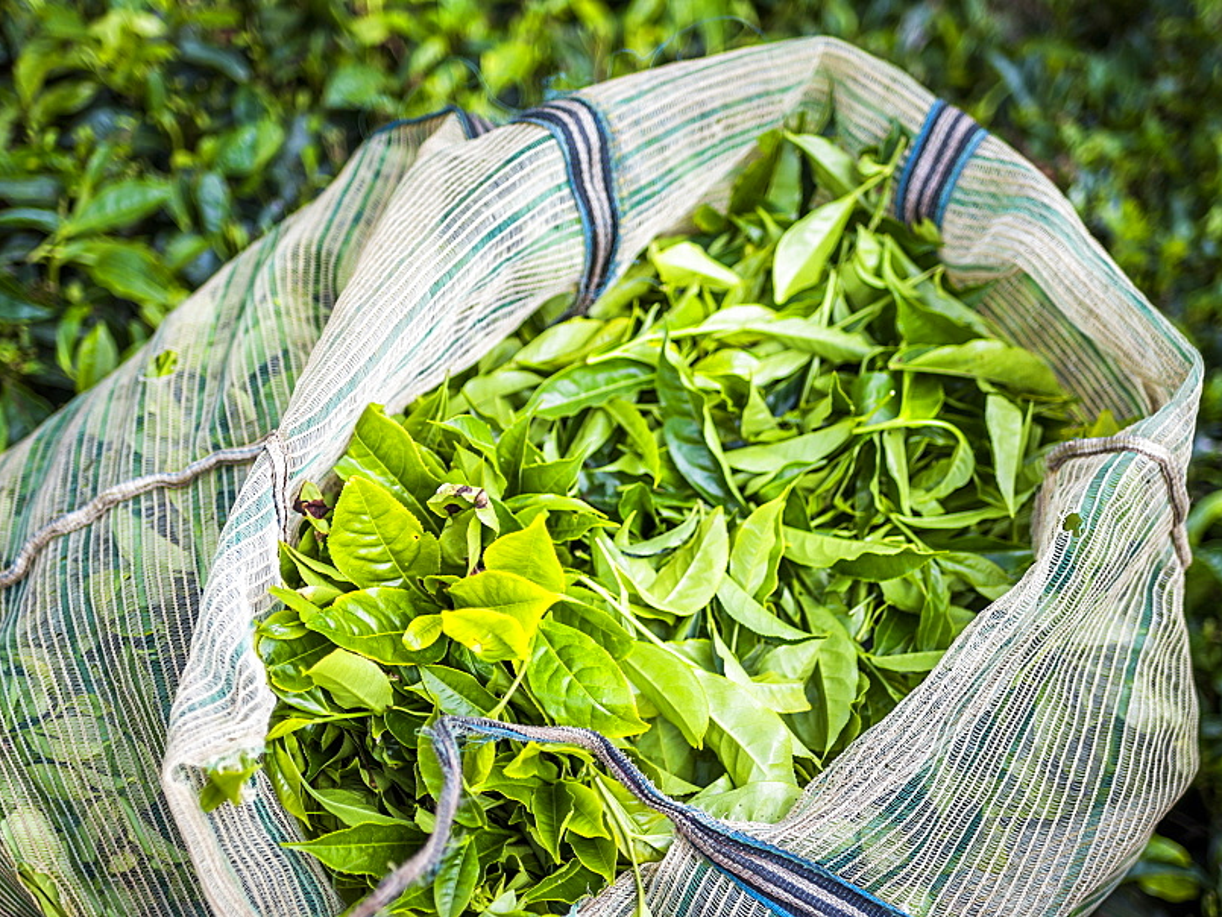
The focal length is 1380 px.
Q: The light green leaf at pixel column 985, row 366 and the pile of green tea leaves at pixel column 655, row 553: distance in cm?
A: 19.6 centimeters
